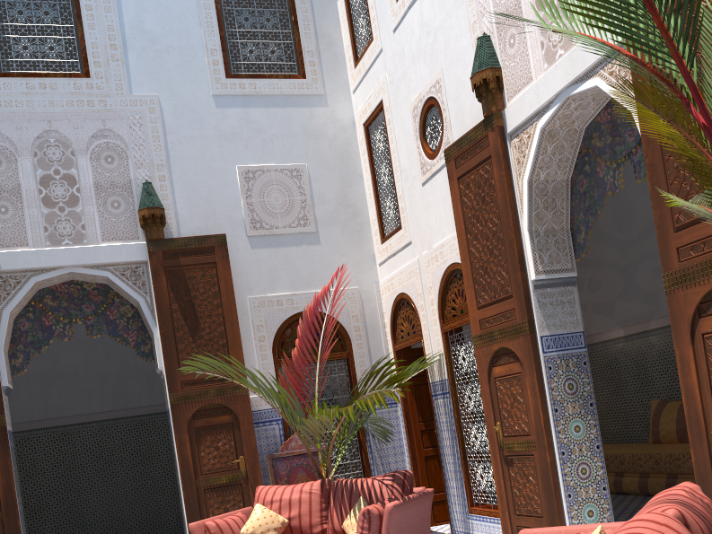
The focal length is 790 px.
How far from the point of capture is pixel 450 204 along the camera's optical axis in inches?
202

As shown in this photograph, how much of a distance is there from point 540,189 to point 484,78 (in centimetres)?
67

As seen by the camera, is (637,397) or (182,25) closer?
(182,25)

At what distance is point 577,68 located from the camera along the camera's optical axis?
3742mm

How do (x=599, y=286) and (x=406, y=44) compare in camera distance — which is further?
(x=599, y=286)

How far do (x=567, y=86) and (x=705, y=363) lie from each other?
152 centimetres

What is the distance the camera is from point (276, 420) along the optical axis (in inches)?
233

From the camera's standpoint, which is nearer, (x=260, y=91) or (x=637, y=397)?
(x=260, y=91)

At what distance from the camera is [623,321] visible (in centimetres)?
711

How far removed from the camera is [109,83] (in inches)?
242

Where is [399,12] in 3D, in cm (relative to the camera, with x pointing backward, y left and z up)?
(-568, -30, 169)

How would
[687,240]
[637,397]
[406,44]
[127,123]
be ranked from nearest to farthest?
1. [687,240]
2. [406,44]
3. [127,123]
4. [637,397]

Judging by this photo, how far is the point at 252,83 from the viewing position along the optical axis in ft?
21.3

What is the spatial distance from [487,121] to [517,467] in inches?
75.3

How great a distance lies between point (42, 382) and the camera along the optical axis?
26.5ft

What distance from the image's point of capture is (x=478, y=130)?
14.9ft

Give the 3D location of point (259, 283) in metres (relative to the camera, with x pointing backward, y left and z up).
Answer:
(-6.14, 0.74, -0.13)

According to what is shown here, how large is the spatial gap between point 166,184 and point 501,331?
2.97 m

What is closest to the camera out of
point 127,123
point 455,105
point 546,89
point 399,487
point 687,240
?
point 687,240

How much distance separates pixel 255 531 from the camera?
4478 mm

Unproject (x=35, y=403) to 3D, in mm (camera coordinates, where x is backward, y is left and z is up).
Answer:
(-7999, 3265, -1386)

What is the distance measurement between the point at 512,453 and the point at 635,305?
3.14 meters

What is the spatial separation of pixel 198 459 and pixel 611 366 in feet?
13.0
